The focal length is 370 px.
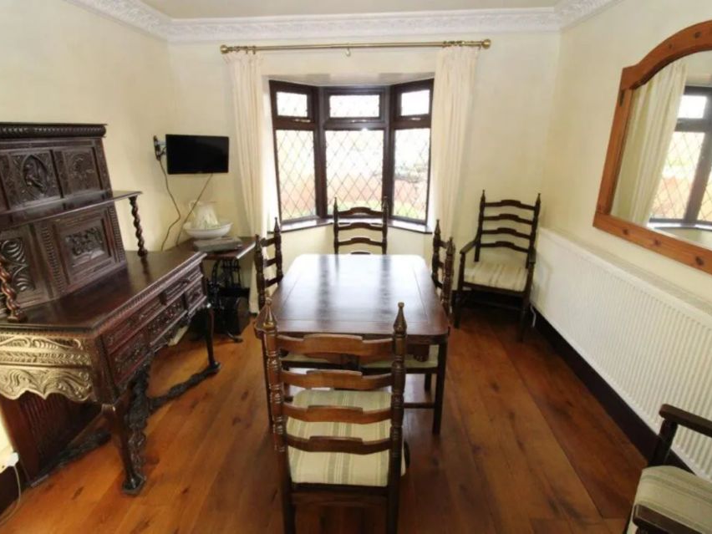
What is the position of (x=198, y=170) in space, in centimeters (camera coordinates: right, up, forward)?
(-121, 75, 282)

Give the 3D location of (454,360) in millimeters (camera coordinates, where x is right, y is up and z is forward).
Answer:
(721, -689, 2712)

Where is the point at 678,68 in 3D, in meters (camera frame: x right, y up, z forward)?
(1.55, 0.95, 1.78)

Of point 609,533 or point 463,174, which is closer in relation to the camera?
point 609,533

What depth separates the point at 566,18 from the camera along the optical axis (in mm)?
2697

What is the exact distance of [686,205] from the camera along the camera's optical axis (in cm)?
173

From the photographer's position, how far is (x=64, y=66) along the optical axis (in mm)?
1979

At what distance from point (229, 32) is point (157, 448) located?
296 centimetres

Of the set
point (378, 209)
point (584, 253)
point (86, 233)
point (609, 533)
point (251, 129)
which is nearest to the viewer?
point (609, 533)

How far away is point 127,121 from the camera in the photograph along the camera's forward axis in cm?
247

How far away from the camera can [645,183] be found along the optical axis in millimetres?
1998

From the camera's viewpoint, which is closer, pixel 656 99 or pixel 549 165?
pixel 656 99

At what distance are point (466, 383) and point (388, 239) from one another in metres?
1.68

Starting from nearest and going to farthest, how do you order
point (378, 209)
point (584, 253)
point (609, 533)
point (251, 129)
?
point (609, 533) → point (584, 253) → point (251, 129) → point (378, 209)

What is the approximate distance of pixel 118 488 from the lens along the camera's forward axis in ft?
5.64

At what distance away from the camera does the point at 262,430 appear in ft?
6.77

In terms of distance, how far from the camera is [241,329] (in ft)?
10.2

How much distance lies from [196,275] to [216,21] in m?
2.01

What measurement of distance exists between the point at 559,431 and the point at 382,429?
124cm

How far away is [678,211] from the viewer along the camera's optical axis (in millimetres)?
1763

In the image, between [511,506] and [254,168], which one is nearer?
[511,506]

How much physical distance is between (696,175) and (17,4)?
10.6ft

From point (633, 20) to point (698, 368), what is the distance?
188 cm
